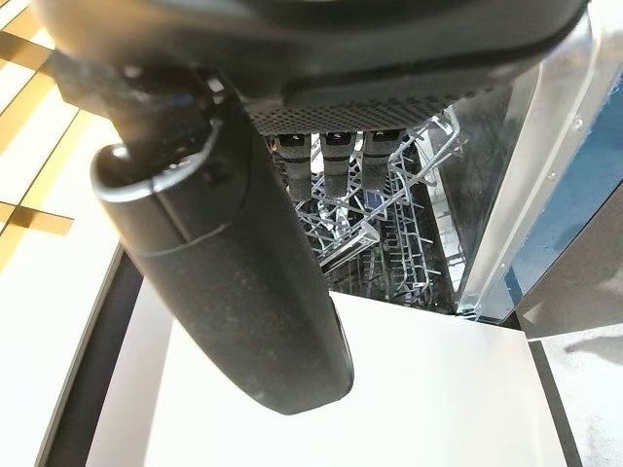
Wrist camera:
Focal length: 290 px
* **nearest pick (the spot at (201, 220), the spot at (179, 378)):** The spot at (201, 220)
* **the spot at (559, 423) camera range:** 63.3 centimetres
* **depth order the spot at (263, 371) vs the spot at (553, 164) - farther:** The spot at (553, 164)
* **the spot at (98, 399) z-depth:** 24.2 centimetres
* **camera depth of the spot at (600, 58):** 16.2 centimetres
